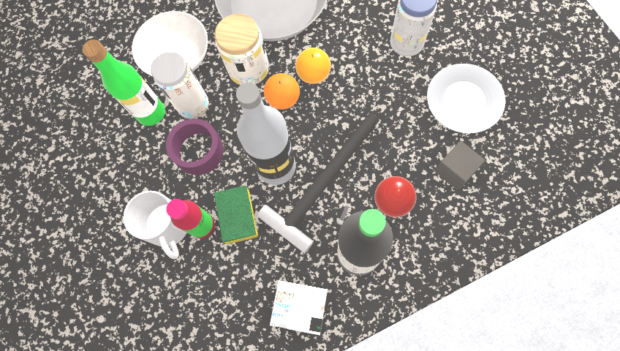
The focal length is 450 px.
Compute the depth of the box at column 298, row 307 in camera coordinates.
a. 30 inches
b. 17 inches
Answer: a
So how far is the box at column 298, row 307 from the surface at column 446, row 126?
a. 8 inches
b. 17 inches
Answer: b
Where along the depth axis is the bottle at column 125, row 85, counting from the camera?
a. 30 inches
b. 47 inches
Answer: a
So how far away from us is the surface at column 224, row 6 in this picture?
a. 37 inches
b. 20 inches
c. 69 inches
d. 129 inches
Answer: a
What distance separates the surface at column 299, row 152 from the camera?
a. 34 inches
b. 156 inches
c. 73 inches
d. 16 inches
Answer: a
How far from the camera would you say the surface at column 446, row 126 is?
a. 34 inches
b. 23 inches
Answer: a
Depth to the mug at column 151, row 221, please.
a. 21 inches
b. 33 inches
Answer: b
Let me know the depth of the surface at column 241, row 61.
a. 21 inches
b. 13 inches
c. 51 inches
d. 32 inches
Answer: d
